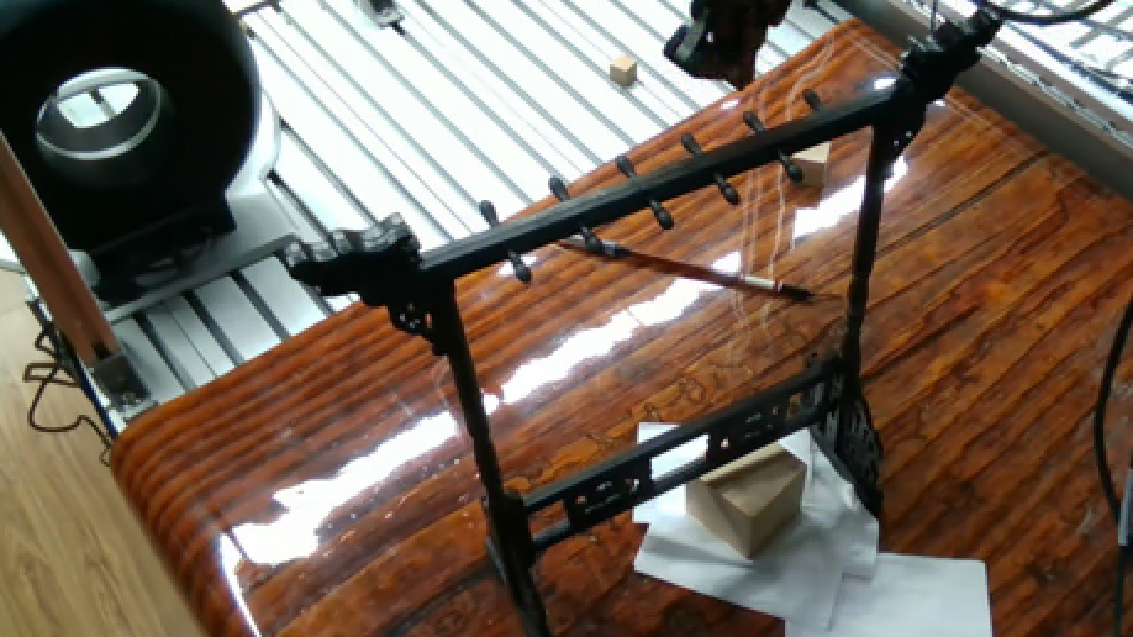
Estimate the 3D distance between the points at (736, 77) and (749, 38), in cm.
5.7
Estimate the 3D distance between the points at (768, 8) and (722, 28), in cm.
4.1
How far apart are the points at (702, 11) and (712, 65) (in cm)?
3.9
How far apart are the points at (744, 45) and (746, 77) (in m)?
0.056
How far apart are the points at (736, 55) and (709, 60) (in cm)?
4.2
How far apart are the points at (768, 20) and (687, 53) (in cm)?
6.9
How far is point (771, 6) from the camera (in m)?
0.718
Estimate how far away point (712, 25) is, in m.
0.687
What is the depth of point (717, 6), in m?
0.675
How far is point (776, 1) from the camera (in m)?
0.719
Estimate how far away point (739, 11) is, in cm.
69.5
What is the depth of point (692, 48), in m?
0.697
